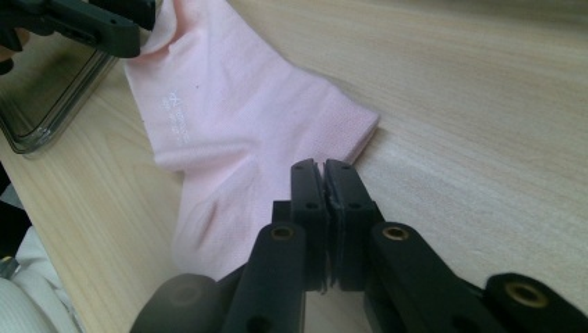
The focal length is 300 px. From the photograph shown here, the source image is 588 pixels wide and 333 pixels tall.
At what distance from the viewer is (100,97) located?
8.01 inches

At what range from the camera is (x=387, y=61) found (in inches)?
4.91

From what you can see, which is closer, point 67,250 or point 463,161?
point 463,161

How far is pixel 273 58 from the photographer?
147 mm

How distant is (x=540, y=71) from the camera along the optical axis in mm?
100

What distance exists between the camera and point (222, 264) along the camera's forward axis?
0.103 m

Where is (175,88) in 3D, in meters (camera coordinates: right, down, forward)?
(-0.067, -0.044, 0.169)

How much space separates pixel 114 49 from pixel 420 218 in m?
0.173

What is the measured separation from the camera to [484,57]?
10.9 centimetres

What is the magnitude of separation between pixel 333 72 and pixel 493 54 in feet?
0.197

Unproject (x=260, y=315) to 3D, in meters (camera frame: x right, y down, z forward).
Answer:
(-0.005, 0.024, 0.047)

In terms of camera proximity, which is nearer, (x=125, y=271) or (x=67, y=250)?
(x=125, y=271)

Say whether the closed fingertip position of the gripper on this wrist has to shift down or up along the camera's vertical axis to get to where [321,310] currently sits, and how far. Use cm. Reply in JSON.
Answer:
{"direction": "down", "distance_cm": 4.3}

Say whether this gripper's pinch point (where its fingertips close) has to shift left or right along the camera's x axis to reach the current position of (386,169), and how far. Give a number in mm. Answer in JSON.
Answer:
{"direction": "right", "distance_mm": 25}

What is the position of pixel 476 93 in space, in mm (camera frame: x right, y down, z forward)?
(65, -25, 106)

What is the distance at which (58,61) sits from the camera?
0.244m

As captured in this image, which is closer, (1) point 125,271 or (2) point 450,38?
(2) point 450,38

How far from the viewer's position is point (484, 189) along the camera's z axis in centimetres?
9.5

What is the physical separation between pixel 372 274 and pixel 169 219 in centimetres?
10.6

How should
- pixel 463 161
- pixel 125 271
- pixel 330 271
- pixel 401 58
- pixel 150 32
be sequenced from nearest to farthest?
pixel 330 271 < pixel 463 161 < pixel 401 58 < pixel 125 271 < pixel 150 32

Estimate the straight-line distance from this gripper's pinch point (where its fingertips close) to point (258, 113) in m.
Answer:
0.040

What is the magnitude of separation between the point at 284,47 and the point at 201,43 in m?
0.054

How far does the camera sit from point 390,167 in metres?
0.110

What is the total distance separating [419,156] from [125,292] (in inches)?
5.58

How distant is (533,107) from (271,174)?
0.089 meters

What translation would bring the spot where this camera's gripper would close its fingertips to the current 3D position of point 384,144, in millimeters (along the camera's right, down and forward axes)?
(26, -14, 1)

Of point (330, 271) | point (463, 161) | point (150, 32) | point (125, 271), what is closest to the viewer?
point (330, 271)
